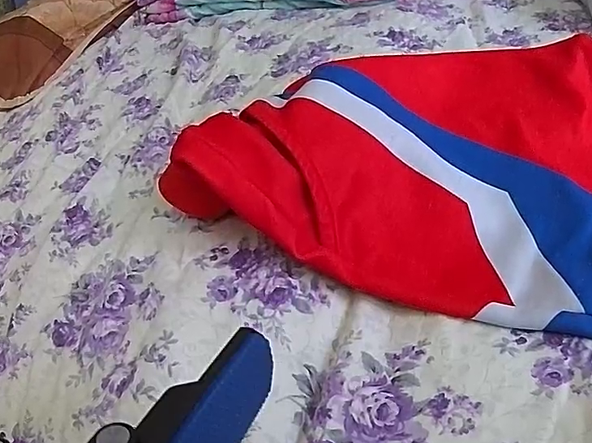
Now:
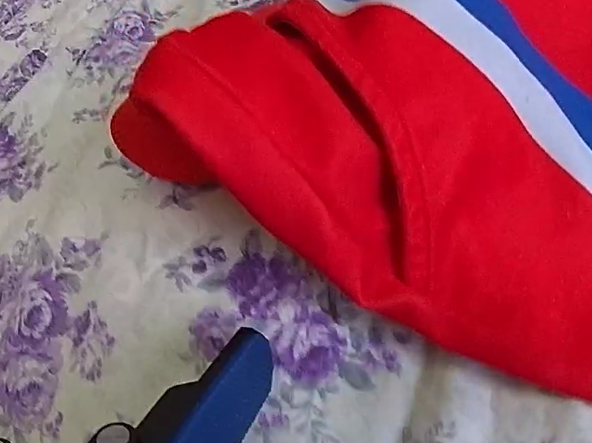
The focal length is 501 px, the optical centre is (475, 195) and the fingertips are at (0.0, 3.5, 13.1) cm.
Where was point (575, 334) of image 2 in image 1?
[439, 275]
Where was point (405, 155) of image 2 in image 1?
[314, 179]
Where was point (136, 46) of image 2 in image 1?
[165, 149]
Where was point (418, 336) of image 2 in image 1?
[342, 286]
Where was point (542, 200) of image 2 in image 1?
[411, 198]
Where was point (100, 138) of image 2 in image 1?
[150, 205]
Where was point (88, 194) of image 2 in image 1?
[146, 234]
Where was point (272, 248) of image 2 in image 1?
[255, 243]
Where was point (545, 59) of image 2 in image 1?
[412, 113]
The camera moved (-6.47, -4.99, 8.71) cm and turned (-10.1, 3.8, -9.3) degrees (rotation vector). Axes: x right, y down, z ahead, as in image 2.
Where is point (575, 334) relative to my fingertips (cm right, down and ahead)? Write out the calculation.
Match in image 1: (439, 275)
Lens distortion: small
Without the rotation = (439, 275) rotated by (10.1, -3.8, 9.3) degrees = (401, 177)
Shift in x = 401 - 575 = -174 px
Pixels from centre = 401 - 475 = -74 px
Depth = (focal length * move right - pixels from centre * move ahead) / shift = (501 * (-6.47) - (-74) * 8.71) / (-174) = (-3241.47 - (-644.54)) / (-174) = -2596.93 / (-174) = 14.9 cm
Right of the camera: about 3.1 cm
Down from the camera: about 4.3 cm
Offset = (right, down, depth) - fingertips = (3.1, 4.3, 14.9) - (0.0, 3.5, 13.1) = (3.1, 0.8, 1.8) cm
Between the fingers? no
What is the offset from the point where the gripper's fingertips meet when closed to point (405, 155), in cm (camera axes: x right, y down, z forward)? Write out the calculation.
Match in image 1: (314, 179)
Lens distortion: too large to triangulate
Depth: about 12.0 cm
Right of the camera = (x - centre x) * depth / focal length = (405 - 475) * 12.0 / 501 = -1.7 cm
Down from the camera = (y - centre y) * depth / focal length = (155 - 195) * 12.0 / 501 = -1.0 cm
Offset = (right, down, depth) - fingertips = (-1.7, -1.0, 12.0) - (0.0, 3.5, 13.1) = (-1.7, -4.5, -1.1) cm
Between the fingers? no
